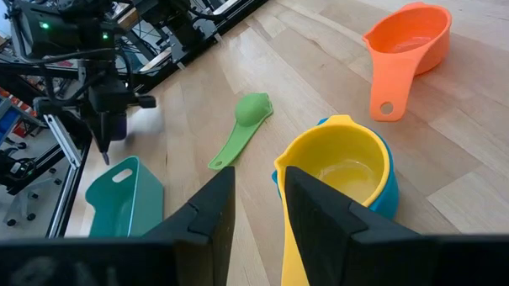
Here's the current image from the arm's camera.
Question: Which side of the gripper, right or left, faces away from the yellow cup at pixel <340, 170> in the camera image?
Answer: left

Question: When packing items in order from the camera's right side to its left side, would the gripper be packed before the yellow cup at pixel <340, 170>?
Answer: no

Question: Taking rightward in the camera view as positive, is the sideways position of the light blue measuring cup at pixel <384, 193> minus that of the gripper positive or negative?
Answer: positive

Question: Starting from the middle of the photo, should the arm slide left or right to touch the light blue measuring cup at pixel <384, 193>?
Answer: right

